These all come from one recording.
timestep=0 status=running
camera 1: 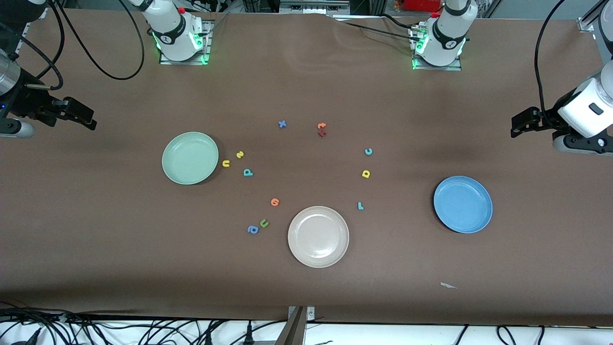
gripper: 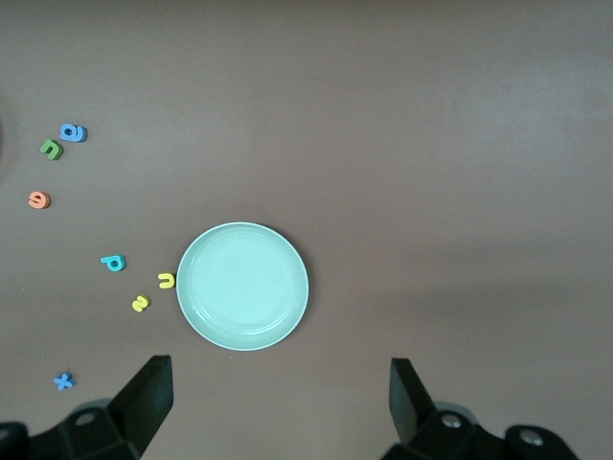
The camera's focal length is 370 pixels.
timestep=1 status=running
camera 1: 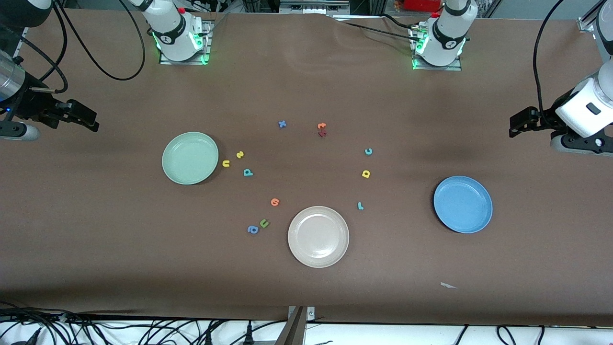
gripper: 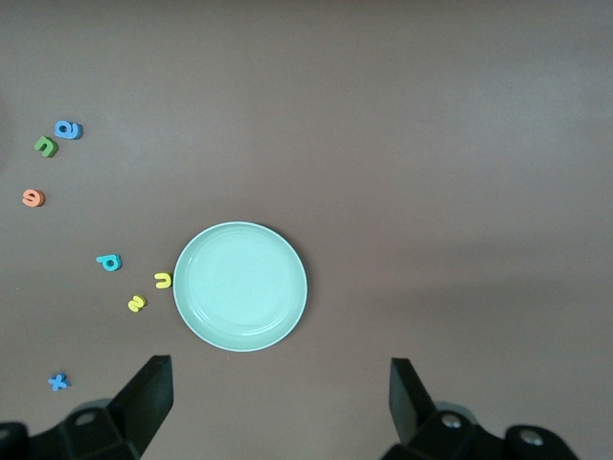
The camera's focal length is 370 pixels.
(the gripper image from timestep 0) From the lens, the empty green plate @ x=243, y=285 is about 57.3 cm away.
